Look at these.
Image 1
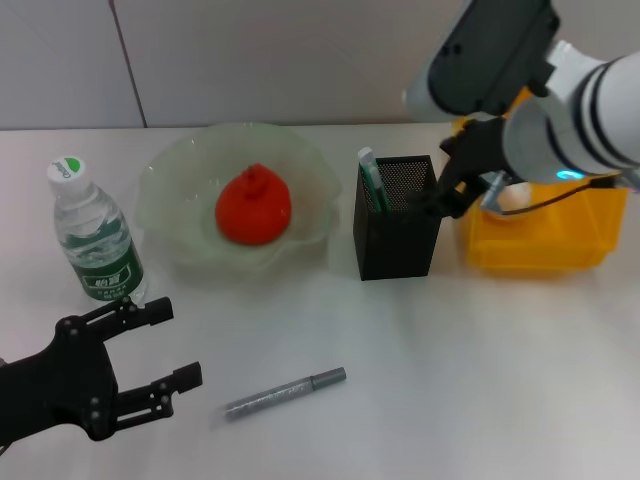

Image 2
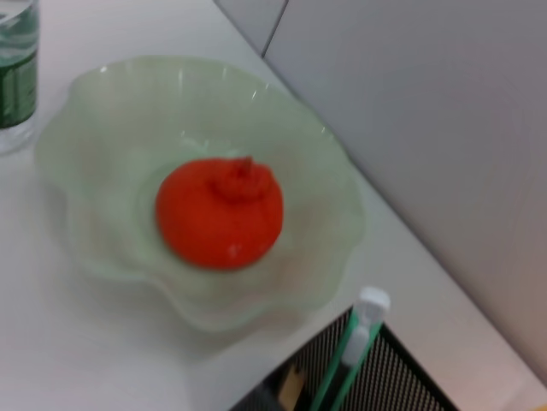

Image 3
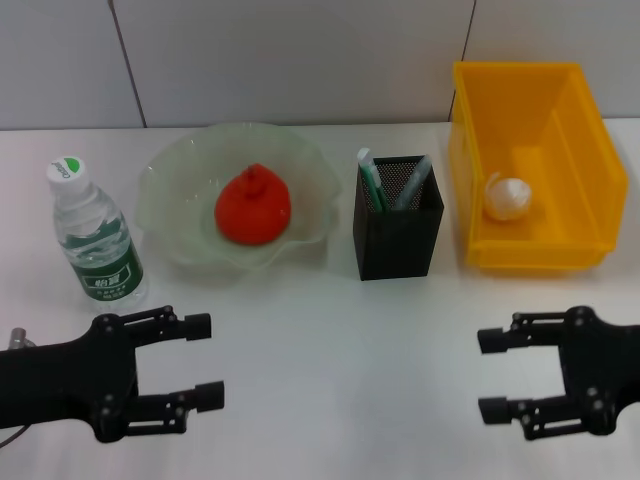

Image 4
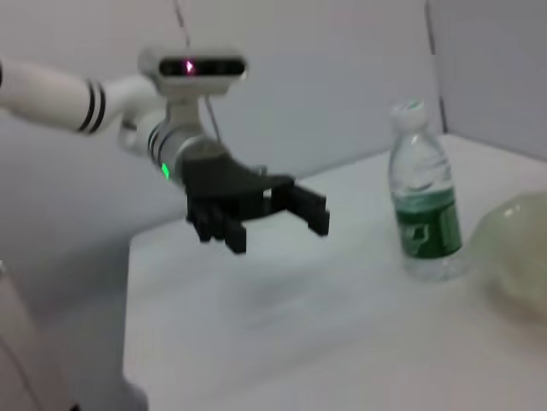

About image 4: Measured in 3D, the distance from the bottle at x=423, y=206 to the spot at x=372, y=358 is 149mm.
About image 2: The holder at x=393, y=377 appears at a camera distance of 271mm.
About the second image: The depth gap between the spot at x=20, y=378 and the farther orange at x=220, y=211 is 51mm.
